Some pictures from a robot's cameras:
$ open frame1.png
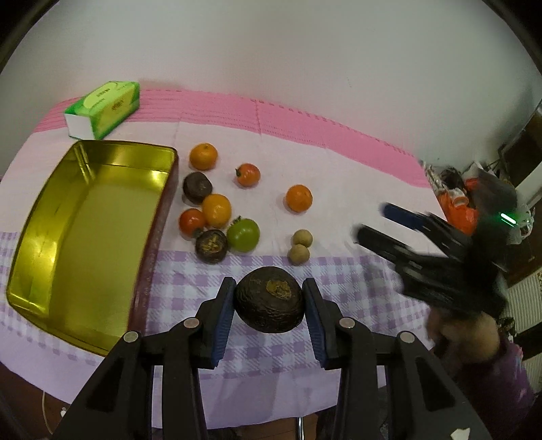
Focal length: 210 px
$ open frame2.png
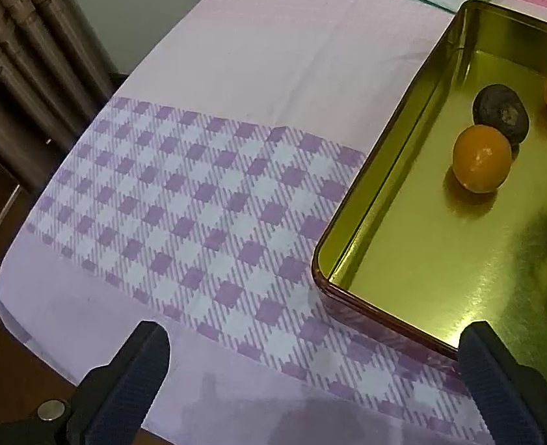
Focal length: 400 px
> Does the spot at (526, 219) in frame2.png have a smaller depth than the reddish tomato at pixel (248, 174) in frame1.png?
Yes
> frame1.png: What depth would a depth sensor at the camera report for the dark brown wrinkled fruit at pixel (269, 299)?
Approx. 9.4 cm
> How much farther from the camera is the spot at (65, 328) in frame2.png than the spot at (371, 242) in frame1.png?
7.9 cm
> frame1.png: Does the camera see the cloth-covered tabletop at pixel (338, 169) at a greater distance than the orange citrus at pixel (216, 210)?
Yes
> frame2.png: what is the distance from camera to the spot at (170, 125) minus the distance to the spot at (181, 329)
Approx. 7.8 cm
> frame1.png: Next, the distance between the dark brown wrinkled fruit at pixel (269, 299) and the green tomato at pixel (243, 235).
Approx. 13.3 cm
